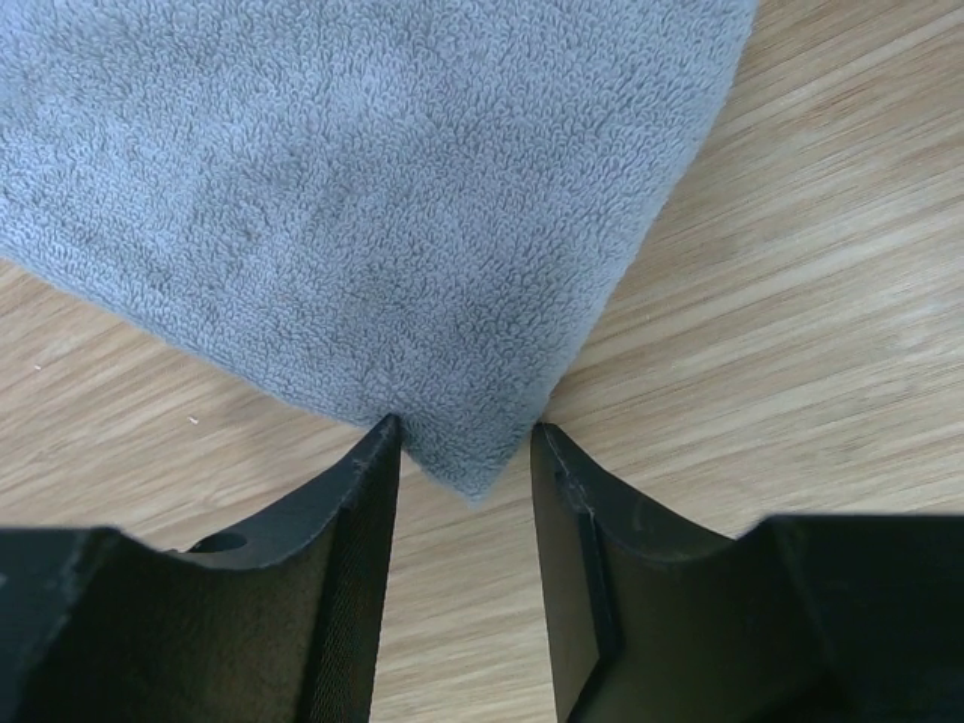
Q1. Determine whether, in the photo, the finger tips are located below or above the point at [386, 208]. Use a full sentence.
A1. The finger tips appear below the point at [386, 208] in the photo.

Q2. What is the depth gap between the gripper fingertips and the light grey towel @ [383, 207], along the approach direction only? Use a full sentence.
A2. Only counting the approach direction, the light grey towel @ [383, 207] is forward of the fingertip plane by 1.2 inches.

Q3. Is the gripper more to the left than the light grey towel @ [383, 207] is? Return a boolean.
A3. false

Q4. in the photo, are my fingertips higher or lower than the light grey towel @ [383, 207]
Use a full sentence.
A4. The fingertips are lower in the photo.

